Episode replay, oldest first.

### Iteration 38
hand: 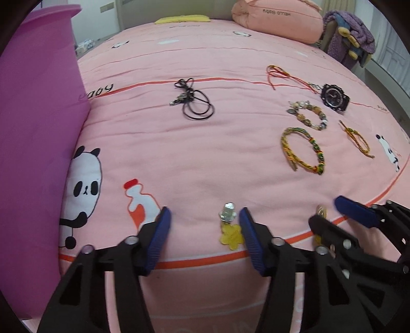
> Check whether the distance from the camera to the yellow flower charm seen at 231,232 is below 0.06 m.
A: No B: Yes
A

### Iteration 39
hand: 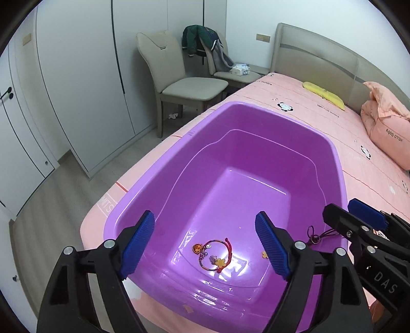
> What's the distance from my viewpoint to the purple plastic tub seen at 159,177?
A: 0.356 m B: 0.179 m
B
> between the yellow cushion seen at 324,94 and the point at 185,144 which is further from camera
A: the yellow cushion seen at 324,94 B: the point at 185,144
A
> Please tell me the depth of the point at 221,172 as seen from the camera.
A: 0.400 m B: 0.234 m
A
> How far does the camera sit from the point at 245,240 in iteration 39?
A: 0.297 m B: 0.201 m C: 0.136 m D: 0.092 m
A
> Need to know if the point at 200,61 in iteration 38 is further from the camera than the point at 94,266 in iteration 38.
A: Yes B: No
A
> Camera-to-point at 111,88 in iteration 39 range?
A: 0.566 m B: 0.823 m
B
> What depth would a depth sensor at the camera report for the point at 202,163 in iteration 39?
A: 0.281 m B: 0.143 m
A
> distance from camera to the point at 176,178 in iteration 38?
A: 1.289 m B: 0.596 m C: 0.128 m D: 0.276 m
C
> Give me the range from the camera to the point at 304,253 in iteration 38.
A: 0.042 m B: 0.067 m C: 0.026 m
B
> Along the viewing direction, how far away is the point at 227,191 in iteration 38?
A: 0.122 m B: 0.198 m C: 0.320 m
A
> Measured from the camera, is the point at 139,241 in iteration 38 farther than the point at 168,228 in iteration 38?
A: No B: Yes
A
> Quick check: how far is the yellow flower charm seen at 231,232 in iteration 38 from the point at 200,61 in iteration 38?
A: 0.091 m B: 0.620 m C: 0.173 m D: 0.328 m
D
